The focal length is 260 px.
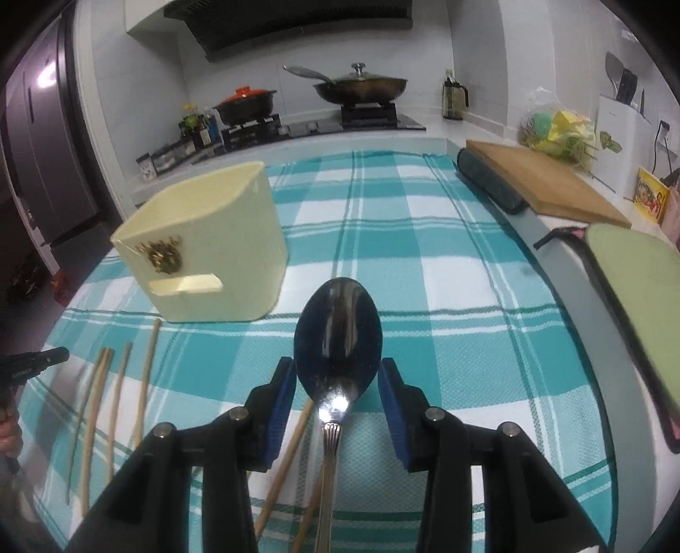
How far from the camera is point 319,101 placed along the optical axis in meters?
0.940

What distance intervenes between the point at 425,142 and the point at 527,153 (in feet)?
0.850

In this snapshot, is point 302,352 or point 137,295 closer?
point 302,352

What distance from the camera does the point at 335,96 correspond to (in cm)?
65.7

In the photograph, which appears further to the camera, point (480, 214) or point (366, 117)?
point (366, 117)

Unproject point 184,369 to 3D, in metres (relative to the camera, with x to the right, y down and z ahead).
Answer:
(-0.150, 0.075, 0.221)

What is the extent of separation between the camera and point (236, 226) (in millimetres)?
194

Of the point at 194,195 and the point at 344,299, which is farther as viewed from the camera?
the point at 194,195

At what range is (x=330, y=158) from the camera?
1.966ft

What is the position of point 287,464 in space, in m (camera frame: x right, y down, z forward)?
(-0.034, 0.120, 0.154)

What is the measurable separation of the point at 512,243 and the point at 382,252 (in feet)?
0.613

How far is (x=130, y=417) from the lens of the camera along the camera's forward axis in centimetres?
18.0

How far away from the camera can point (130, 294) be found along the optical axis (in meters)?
0.327

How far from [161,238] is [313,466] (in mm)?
214

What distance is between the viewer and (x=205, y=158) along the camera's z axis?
72.2 centimetres

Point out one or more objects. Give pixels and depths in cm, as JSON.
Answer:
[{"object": "spoon", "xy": [338, 328], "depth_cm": 11.2}, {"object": "cream utensil holder", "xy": [204, 251], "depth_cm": 19.5}]

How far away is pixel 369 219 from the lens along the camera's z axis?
1.198 ft

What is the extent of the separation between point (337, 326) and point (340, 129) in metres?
0.726
